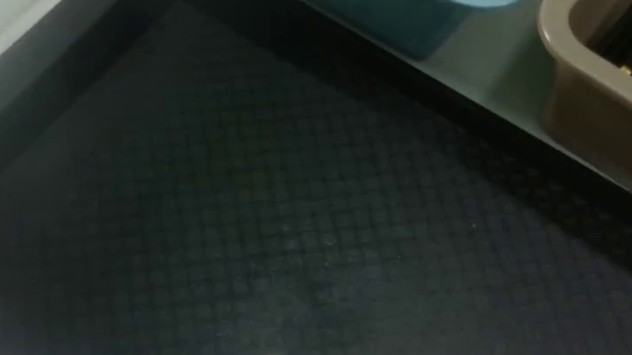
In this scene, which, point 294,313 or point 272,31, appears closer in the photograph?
point 294,313

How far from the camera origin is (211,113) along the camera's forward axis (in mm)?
456

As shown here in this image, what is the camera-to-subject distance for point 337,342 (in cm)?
39.9

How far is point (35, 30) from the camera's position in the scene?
0.432m

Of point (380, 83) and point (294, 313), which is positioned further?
point (380, 83)

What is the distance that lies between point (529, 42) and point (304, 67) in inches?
5.76

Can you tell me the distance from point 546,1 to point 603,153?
0.095 metres

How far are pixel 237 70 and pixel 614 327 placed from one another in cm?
25.0

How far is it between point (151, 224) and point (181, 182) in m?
0.031

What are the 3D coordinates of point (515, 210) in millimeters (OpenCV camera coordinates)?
(110, 19, 456)

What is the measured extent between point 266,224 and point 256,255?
0.019 m

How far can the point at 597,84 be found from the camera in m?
0.398

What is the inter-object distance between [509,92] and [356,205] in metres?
0.128

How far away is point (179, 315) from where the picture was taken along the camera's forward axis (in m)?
0.392

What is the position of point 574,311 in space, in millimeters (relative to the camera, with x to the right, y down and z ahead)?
(135, 71, 430)

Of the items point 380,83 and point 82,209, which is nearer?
point 82,209

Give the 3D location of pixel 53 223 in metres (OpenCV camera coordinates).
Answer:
(-0.137, 0.024, 0.406)

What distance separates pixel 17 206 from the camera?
40.7 cm

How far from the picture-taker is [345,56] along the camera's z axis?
48.9cm

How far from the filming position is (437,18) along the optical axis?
45.4cm

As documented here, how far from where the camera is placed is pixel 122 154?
433 millimetres
